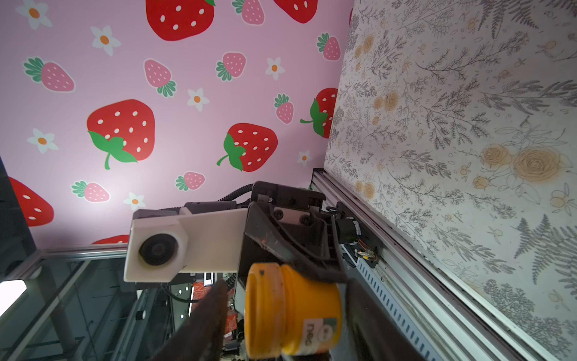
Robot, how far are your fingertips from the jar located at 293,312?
about 1.3 cm
